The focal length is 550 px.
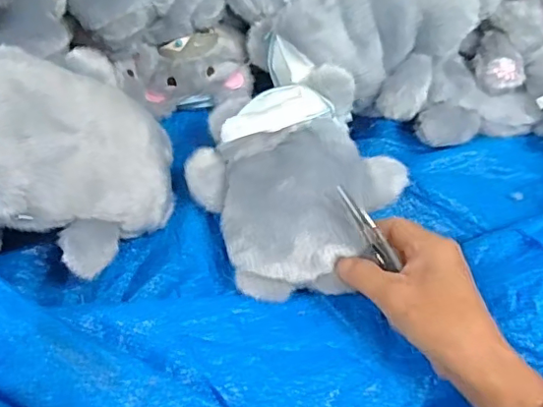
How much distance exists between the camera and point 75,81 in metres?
0.391

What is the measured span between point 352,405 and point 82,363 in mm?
179

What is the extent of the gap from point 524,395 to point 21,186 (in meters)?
0.324

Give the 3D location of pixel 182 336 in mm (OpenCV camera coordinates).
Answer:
(-62, 93, 374)

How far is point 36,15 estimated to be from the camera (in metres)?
0.425

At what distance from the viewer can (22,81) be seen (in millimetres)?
356

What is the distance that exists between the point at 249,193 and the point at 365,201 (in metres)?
0.084

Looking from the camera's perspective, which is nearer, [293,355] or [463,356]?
[463,356]

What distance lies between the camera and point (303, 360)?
384 mm

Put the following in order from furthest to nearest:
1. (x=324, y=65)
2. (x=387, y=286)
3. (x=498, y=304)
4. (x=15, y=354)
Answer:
(x=324, y=65)
(x=498, y=304)
(x=387, y=286)
(x=15, y=354)

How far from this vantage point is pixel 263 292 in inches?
15.89

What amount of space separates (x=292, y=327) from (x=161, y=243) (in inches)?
5.17

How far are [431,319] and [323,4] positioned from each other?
28.0cm

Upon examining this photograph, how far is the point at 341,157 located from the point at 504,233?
12.5 cm

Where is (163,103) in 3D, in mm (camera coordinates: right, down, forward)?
(-104, -95, 522)

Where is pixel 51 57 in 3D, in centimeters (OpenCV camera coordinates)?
(-17.2, -11.4, 41.7)

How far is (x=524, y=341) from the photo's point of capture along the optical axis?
381 millimetres

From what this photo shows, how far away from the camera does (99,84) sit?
1.349 feet

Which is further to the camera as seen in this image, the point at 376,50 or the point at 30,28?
the point at 376,50

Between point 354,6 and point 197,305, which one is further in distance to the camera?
point 354,6

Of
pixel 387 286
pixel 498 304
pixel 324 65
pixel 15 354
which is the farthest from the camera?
pixel 324 65

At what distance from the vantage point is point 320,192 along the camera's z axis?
0.403 metres

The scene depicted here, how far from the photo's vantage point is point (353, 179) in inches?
16.25
